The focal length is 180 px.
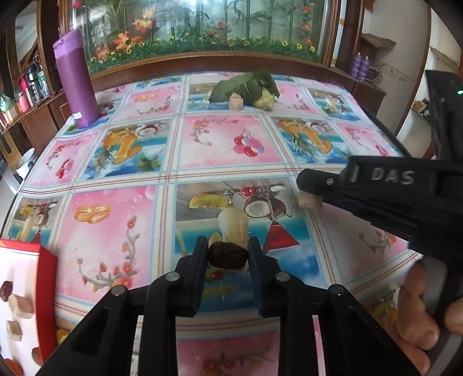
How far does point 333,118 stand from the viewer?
0.334 metres

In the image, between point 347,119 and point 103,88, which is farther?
point 103,88

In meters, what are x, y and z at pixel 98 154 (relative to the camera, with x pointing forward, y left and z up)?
(0.222, 0.200, 0.052)

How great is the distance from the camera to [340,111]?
0.365 metres

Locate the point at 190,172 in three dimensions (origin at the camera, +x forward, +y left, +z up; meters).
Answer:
(0.202, 0.045, 0.018)

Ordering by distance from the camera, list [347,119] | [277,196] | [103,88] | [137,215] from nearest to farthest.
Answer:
1. [137,215]
2. [277,196]
3. [347,119]
4. [103,88]

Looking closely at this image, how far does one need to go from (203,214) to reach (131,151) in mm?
144

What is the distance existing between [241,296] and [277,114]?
29.2 cm

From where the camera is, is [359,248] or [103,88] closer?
[359,248]

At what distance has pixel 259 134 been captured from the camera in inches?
10.17

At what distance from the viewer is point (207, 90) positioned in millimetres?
360

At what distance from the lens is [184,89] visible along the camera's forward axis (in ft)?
1.180

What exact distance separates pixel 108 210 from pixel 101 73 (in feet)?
4.072

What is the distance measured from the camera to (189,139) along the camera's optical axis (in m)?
0.243

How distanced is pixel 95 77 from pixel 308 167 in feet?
4.370

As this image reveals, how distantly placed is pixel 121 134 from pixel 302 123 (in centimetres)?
30.9

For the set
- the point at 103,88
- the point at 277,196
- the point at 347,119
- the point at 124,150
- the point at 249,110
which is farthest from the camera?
the point at 103,88

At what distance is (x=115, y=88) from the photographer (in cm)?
38.5

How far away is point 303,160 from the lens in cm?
22.7

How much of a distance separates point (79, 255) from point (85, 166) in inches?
5.55

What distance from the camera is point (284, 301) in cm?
6.2

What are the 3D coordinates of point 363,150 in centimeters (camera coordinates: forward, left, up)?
(26.5, -23.8, 6.9)

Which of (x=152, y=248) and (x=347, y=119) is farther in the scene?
(x=347, y=119)
